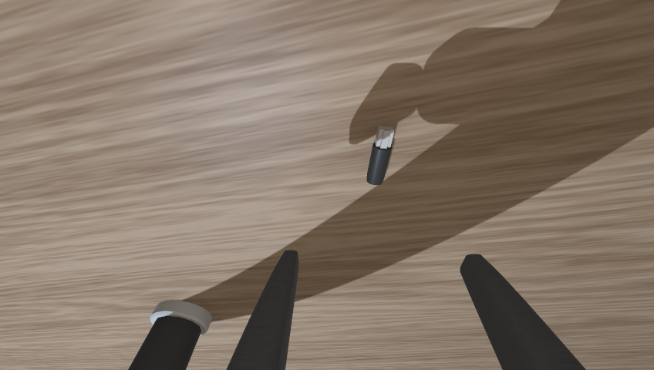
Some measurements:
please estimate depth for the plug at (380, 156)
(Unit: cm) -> 19.9 centimetres
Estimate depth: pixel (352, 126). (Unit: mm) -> 199 millimetres
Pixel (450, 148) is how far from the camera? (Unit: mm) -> 208 millimetres
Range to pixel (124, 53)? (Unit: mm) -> 173 millimetres
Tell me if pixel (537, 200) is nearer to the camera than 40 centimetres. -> yes
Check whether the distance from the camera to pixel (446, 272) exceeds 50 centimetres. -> no
